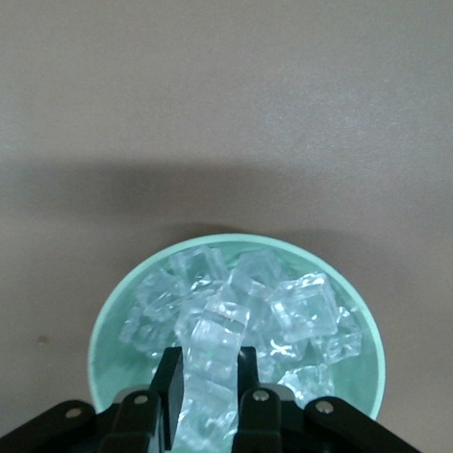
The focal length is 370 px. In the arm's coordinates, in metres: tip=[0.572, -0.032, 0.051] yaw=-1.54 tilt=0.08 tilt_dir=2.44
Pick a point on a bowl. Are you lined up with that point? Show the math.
Bowl: at (108, 328)
Where the gripper would land: (212, 351)
Gap right in the image: about -0.050 m
Gap up in the image: about 0.012 m
Image right, in the arm's axes = (cos(yaw), sin(yaw)) = (cos(-1.54), sin(-1.54)) = (0.031, -1.000)
Image up, in the arm's axes = (-sin(yaw), cos(yaw)) = (1.000, 0.031)
Move = gap right * image right + gap up * image up = -0.050 * (0.031, -1.000) + 0.012 * (1.000, 0.031) = (0.010, 0.050) m
New position = tip + move = (0.572, -0.032) + (0.010, 0.050) = (0.582, 0.018) m
Length of the move = sqrt(0.010^2 + 0.050^2) = 0.051 m
Lined up (within 0.02 m)? 0.051 >= 0.02, so no
